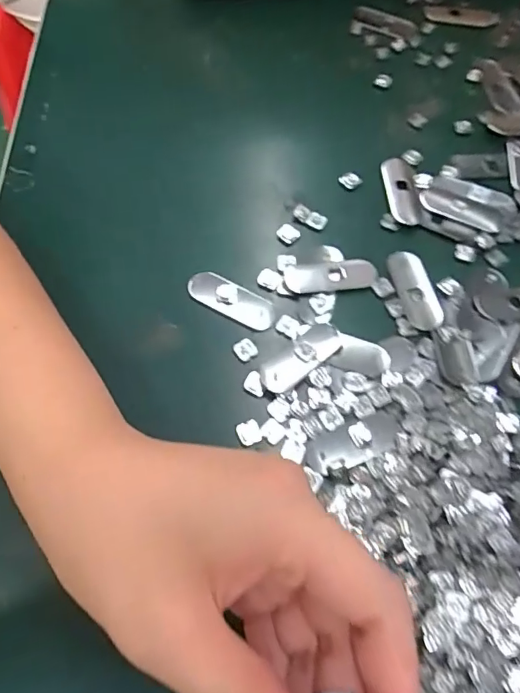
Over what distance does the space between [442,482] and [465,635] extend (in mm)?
61

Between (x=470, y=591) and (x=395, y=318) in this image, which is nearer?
(x=470, y=591)

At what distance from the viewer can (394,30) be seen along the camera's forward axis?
1.184 feet

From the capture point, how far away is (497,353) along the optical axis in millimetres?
262

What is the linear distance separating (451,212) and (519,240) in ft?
0.138

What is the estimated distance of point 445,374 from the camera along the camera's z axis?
0.257m

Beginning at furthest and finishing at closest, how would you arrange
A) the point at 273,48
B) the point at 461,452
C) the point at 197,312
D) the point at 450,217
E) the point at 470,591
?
1. the point at 273,48
2. the point at 450,217
3. the point at 197,312
4. the point at 461,452
5. the point at 470,591

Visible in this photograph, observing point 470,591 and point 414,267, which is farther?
point 414,267

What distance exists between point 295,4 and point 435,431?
1.044 ft

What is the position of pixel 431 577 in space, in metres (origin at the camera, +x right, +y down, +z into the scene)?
(0.072, 0.097, 0.213)

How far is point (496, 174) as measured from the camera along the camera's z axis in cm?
31.3

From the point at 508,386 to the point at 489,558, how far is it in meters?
0.086

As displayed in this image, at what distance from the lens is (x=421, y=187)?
0.305 metres

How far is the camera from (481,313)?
0.888 ft

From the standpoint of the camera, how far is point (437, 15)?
36.7 cm

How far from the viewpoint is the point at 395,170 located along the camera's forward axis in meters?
0.308

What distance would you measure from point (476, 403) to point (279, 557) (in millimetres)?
160

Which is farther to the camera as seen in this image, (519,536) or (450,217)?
(450,217)

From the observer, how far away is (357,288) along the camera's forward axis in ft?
0.906

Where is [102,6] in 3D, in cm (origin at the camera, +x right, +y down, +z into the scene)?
(-11.4, -24.5, 36.6)

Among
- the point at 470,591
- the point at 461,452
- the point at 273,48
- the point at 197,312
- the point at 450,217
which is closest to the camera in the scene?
the point at 470,591

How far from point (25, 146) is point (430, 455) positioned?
29.0cm

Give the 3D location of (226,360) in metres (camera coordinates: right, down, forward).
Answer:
(-0.017, 0.007, 0.260)
